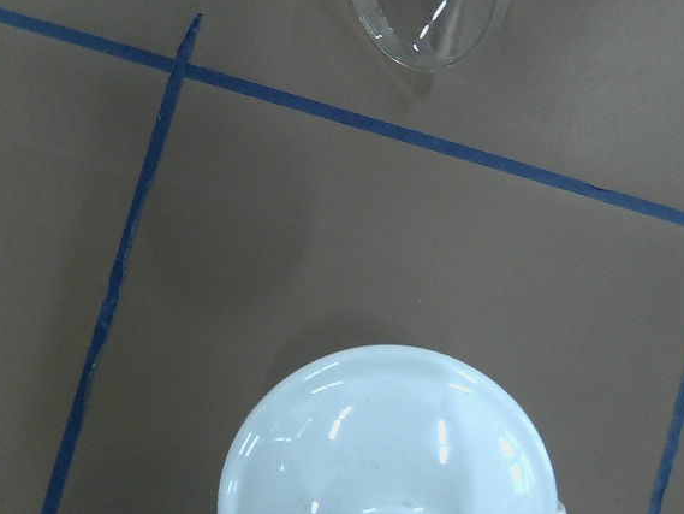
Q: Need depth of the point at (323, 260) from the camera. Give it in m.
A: 0.381 metres
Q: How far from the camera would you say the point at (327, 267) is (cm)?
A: 38.1 centimetres
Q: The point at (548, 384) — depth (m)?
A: 0.381 metres
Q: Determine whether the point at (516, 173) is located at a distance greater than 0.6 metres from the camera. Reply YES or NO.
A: NO
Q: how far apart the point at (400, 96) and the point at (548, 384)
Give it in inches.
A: 8.8 inches
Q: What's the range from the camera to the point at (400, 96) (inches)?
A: 15.3 inches
